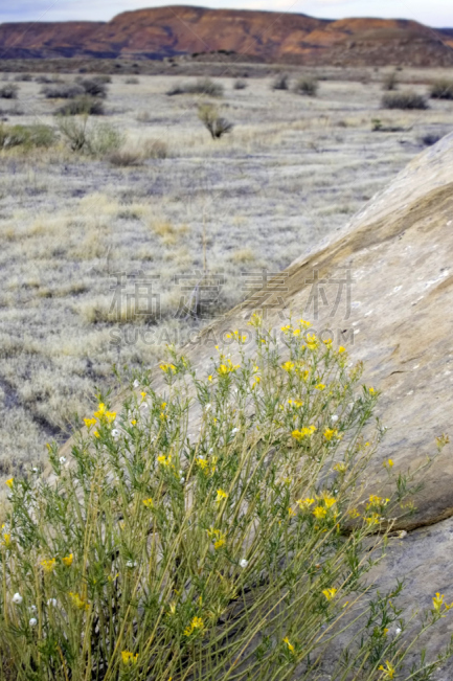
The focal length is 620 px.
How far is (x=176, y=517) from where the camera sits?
1740 millimetres

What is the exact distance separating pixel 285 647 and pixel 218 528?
15.2 inches

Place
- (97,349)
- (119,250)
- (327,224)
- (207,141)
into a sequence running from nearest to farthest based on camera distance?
(97,349) < (119,250) < (327,224) < (207,141)

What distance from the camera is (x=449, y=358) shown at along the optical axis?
2692 millimetres

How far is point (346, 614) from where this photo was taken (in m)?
2.06

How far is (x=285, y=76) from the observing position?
36.5 meters

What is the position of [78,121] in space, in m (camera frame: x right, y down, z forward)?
(-4.19, -6.22, 17.50)

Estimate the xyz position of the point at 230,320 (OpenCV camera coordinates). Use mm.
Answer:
(31, -149, 4631)

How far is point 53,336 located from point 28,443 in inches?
73.7

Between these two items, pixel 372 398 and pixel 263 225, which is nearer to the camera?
pixel 372 398

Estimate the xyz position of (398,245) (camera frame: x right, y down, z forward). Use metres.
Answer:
(1.07, -0.59, 3.86)

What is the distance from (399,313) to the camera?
3.24 m

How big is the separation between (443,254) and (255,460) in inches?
72.7

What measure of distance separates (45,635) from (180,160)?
44.9ft

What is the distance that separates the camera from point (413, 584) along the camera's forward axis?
206 cm

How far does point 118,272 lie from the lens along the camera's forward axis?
7879mm

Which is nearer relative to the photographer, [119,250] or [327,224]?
[119,250]

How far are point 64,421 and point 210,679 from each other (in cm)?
327

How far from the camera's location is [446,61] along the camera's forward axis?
69265 mm

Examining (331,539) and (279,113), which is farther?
(279,113)

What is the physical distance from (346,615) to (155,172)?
1226 centimetres

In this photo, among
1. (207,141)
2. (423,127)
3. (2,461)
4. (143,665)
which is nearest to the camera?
(143,665)

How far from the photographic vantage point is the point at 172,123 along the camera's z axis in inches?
802
